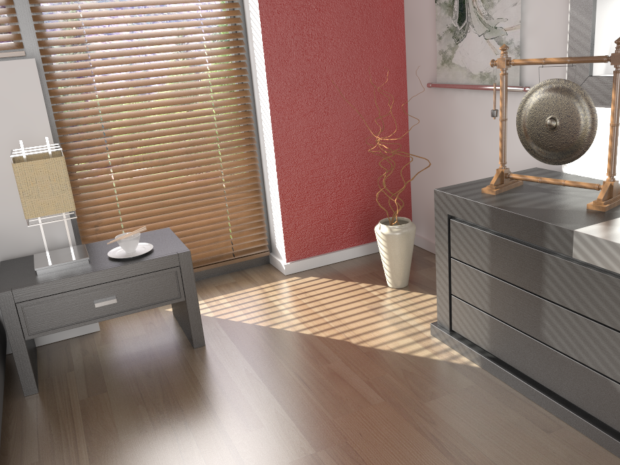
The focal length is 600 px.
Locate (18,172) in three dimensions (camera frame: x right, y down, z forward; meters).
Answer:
(-1.06, -0.22, 2.18)

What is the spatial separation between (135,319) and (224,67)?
4.26 feet

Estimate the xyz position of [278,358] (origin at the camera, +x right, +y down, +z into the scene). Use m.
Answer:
(-0.12, 0.49, 2.34)

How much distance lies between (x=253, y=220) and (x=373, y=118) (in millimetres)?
840

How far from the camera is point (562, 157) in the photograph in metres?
1.93

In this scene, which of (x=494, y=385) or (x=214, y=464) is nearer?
(x=214, y=464)

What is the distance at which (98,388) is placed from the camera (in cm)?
225

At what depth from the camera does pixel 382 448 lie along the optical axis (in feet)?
5.82

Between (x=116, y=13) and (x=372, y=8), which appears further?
(x=372, y=8)

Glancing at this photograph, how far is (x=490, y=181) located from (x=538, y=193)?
0.24m

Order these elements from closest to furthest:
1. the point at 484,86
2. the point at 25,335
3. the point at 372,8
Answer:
the point at 25,335 < the point at 484,86 < the point at 372,8

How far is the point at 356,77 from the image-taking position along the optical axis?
3.09m

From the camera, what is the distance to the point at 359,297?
9.26 ft

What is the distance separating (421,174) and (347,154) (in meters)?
0.43

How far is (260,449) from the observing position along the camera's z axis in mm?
1819

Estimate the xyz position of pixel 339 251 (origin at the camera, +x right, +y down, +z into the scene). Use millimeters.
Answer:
(165, 102, 3283)

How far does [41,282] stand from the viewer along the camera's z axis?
218cm

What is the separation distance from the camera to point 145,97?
2.85m

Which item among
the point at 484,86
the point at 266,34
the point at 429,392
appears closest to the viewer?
the point at 429,392

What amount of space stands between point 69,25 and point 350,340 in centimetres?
184

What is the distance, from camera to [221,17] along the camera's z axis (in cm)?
297

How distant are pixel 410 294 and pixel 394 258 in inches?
7.3
